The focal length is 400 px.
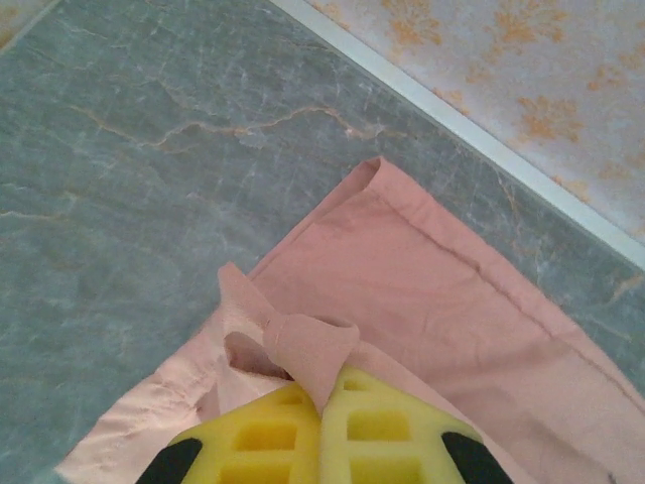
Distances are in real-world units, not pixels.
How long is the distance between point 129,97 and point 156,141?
0.046 metres

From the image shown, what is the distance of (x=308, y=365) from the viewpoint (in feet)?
0.289

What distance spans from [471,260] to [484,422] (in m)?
0.131

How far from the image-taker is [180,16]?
1.135 feet

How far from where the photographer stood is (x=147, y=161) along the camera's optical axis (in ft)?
1.051

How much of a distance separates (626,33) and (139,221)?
0.357 meters

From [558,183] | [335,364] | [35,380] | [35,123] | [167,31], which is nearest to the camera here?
[335,364]

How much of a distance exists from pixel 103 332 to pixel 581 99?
400 millimetres

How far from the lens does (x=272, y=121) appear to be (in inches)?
13.34

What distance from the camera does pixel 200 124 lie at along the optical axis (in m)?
0.331

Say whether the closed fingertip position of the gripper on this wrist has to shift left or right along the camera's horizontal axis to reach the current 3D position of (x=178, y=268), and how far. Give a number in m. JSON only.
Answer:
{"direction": "left", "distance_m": 0.109}

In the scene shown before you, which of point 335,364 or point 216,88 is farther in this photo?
point 216,88

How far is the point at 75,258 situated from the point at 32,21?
207 mm

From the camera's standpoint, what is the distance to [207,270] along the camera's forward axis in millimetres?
311

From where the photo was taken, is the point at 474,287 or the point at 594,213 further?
the point at 594,213

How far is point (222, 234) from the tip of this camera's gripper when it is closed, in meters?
0.240

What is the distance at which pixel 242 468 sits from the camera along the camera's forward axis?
59mm

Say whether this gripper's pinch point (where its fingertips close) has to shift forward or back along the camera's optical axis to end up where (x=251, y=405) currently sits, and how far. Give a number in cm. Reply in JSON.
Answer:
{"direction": "back", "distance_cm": 1.8}

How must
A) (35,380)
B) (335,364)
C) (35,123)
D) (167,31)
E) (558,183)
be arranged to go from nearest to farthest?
(335,364) < (35,380) < (35,123) < (167,31) < (558,183)

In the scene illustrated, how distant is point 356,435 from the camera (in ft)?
0.225

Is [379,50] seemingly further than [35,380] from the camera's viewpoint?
Yes

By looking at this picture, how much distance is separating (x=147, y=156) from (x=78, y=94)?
0.079 meters

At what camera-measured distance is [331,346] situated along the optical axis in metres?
0.092

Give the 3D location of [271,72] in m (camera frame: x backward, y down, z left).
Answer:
(-0.347, -0.150, 0.040)

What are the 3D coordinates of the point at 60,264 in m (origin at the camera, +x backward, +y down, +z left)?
(-0.299, 0.017, 0.195)

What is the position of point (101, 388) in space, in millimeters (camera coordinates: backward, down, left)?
(-288, 107, 158)

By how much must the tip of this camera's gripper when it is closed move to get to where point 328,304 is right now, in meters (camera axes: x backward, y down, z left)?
(-0.224, 0.014, -0.007)
